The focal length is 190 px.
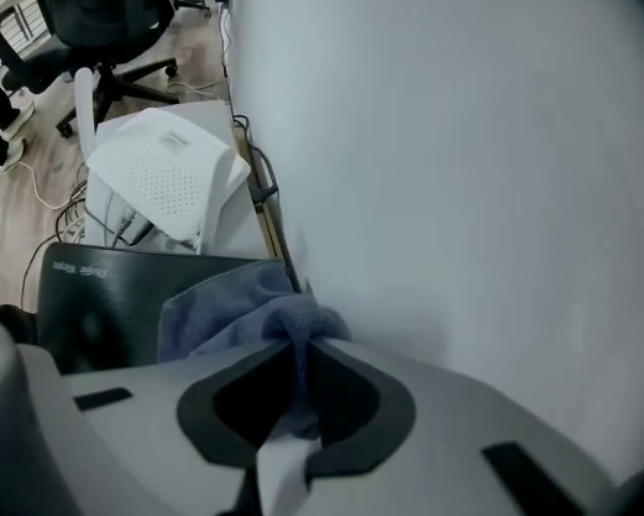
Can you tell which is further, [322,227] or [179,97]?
[179,97]

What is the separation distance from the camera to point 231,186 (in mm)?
184

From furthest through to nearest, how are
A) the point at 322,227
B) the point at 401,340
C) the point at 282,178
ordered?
the point at 282,178 → the point at 322,227 → the point at 401,340

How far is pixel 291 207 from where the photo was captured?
0.776ft

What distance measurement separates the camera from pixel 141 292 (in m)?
0.11

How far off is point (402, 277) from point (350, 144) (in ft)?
0.32

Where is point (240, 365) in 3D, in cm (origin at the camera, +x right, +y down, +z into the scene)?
(-3.4, 4.7, 7.0)

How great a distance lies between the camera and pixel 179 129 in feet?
0.51

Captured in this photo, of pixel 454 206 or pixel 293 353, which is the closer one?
pixel 454 206

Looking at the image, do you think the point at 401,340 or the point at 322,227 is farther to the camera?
the point at 322,227

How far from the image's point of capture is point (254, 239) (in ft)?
0.68

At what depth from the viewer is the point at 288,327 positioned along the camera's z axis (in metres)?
0.11

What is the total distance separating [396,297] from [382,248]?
0.109ft

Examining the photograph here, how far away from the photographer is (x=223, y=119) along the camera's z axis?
0.22 m

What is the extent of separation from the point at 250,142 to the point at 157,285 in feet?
1.18

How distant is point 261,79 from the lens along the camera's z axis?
22.2cm

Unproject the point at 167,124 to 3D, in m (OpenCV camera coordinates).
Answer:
(-0.182, -0.160, 0.147)

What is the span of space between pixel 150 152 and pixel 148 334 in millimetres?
188

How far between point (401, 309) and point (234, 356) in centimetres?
10.0

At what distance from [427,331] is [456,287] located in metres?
0.04

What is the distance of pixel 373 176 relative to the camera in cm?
11.0

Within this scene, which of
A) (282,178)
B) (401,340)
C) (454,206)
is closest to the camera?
(454,206)

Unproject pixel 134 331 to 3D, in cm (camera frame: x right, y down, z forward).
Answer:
(-15.0, 6.3, 10.4)
